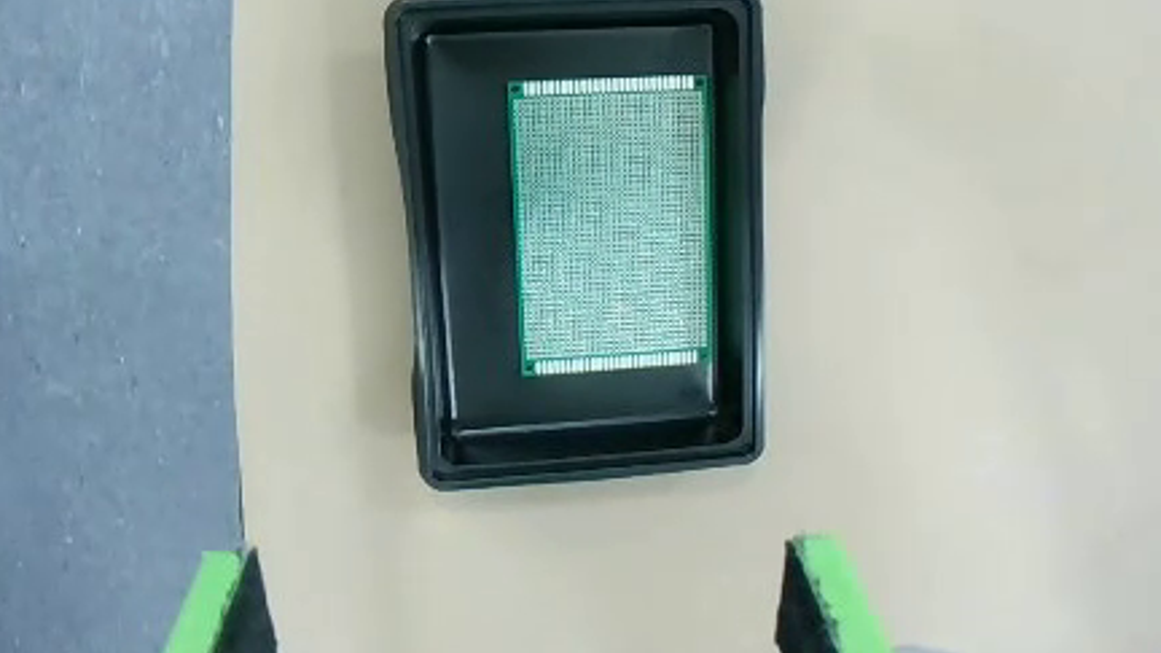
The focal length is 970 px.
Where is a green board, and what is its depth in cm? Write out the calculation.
Pixel: (611, 154)
Endpoints: (607, 80), (618, 370)
Apparent size = √((618 − 607)² + (370 − 80)²) = 290 px
True size ≈ 11.9 cm
Depth = focal length × true size / apparent size = 970 × 11.9 / 290 = 39.8 cm
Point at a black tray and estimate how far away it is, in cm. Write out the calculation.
Pixel: (498, 423)
Endpoints: (408, 243), (762, 221)
Apparent size = √((762 − 408)² + (243 − 221)²) = 355 px
True size ≈ 13.3 cm
Depth = focal length × true size / apparent size = 970 × 13.3 / 355 = 36.3 cm
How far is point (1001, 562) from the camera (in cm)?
44.0
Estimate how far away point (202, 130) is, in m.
1.22
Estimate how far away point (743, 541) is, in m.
0.42
